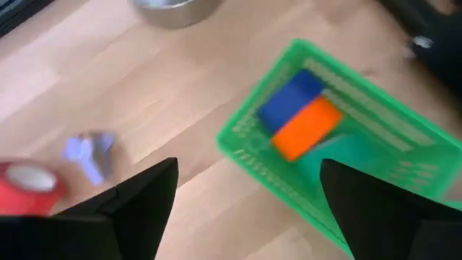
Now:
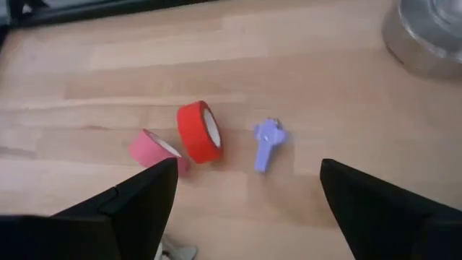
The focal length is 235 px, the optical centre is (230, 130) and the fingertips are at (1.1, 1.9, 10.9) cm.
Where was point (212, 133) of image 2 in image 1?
[33, 182]
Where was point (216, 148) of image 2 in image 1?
[45, 192]
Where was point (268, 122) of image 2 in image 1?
[71, 141]
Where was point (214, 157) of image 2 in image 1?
[53, 199]
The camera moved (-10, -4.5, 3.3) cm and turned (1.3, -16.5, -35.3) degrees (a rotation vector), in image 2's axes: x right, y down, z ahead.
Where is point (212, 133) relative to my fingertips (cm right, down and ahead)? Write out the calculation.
Match in image 1: (33, 182)
Lens distortion: small
Corrected for the turn = (33, 182) rotated by (-1.3, 16.5, 35.3) degrees = (129, 93)
Shift in x = 129 - 212 = -83 px
Pixels from centre = 129 - 230 = -101 px
Depth = (focal length * move right - pixels from centre * move ahead) / shift = (235 * (-10) - (-101) * 3.3) / (-83) = (-2350 - (-333.3)) / (-83) = -2016.7 / (-83) = 24.3 cm
Right of the camera = (x - centre x) * depth / focal length = (212 - 230) * 24.3 / 235 = -1.9 cm
Down from the camera = (y - centre y) * depth / focal length = (133 - 130) * 24.3 / 235 = 0.3 cm
Offset = (right, down, depth) - fingertips = (-1.9, 0.3, 24.3) - (1.1, 1.9, 10.9) = (-3.0, -1.6, 13.4) cm
Would the fingertips close on that exact spot? no
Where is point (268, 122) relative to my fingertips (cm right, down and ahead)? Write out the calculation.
Match in image 1: (71, 141)
Lens distortion: small
Corrected for the turn = (71, 141) rotated by (-1.3, 16.5, 35.3) degrees = (170, 81)
Shift in x = 170 - 268 = -98 px
Pixels from centre = 170 - 230 = -60 px
Depth = (focal length * move right - pixels from centre * move ahead) / shift = (235 * (-10) - (-60) * 3.3) / (-98) = (-2350 - (-198)) / (-98) = -2152 / (-98) = 22.0 cm
Right of the camera = (x - centre x) * depth / focal length = (268 - 230) * 22.0 / 235 = 3.6 cm
Down from the camera = (y - centre y) * depth / focal length = (122 - 130) * 22.0 / 235 = -0.7 cm
Offset = (right, down, depth) - fingertips = (3.6, -0.7, 22.0) - (1.1, 1.9, 10.9) = (2.5, -2.6, 11.1) cm
Would the fingertips close on that exact spot? no
